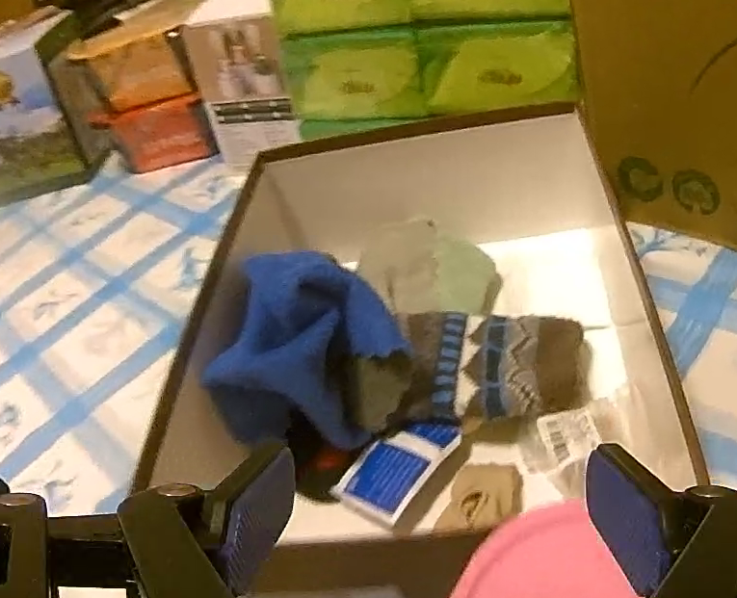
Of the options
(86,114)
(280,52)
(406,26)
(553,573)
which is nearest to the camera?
(553,573)

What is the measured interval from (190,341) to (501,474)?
190 millimetres

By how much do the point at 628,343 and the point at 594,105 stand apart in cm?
20.5

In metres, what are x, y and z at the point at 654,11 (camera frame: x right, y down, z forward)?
(0.187, -0.193, 0.425)

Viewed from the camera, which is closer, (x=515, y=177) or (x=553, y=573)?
(x=553, y=573)

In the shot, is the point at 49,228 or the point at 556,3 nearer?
the point at 556,3

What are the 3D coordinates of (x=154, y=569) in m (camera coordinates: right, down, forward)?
(-0.025, 0.031, 0.077)

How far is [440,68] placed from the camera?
57.2 centimetres

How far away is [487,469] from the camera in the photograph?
1.302ft

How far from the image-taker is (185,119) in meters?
0.809

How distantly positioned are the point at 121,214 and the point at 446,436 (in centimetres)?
52.6

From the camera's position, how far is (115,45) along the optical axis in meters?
0.756

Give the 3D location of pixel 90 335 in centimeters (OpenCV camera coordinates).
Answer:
(-25.3, 3.4, 62.0)

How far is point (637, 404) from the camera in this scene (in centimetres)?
40.0

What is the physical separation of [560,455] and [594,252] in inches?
7.70

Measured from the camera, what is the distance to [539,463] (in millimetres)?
406

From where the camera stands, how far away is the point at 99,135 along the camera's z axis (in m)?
0.911

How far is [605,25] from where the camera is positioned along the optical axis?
0.464 m

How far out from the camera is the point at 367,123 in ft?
2.065

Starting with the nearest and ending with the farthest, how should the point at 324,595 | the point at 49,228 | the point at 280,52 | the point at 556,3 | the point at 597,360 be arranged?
the point at 324,595, the point at 597,360, the point at 556,3, the point at 280,52, the point at 49,228

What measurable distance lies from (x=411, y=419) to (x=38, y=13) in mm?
1060

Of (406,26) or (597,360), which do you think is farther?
(406,26)

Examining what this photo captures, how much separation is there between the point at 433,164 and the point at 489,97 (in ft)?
0.285
